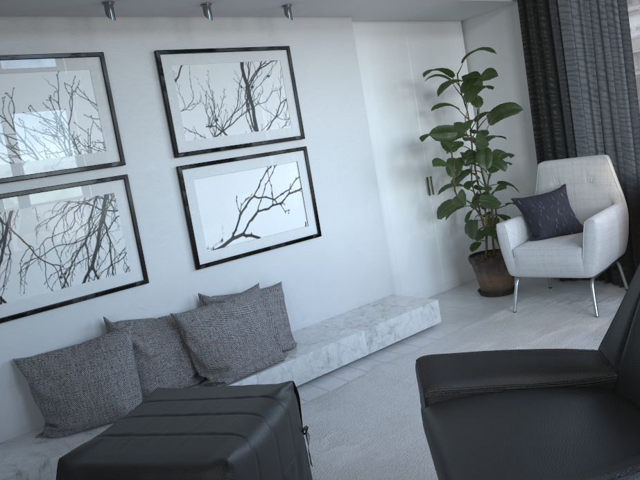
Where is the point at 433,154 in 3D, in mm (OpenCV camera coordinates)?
(792, -600, 4265)

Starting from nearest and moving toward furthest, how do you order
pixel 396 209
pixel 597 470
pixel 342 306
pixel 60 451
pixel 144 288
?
1. pixel 597 470
2. pixel 60 451
3. pixel 144 288
4. pixel 342 306
5. pixel 396 209

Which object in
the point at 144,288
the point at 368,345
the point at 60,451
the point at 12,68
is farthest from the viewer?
the point at 368,345

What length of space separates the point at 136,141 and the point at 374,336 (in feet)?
5.15

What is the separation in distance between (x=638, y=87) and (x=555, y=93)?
0.48 m

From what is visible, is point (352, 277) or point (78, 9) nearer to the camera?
point (78, 9)

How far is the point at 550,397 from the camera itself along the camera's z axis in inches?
65.4

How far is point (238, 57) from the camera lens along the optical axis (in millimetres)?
3208

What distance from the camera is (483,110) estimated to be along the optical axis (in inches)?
176

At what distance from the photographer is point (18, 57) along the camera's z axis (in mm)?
2582

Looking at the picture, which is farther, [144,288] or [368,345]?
[368,345]

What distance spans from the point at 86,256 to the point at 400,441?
157 centimetres

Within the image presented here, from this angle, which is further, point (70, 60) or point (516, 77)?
point (516, 77)

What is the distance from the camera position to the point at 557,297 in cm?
375

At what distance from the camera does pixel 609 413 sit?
154 cm

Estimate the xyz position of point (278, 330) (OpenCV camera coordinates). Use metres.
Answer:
(-0.21, 0.45, 3.12)

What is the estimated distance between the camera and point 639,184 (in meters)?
3.55

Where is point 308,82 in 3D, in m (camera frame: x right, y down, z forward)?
(-0.06, -0.90, 3.50)

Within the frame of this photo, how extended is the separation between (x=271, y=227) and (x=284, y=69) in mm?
883

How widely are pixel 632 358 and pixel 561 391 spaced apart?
0.67ft

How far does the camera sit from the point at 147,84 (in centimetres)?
294

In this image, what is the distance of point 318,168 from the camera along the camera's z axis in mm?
3548

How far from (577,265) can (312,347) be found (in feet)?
4.88
